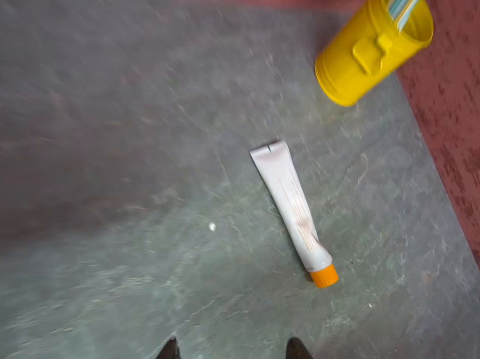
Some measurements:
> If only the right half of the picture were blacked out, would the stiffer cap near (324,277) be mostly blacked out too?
Yes.
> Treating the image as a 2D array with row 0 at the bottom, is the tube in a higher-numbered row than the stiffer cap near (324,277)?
Yes.
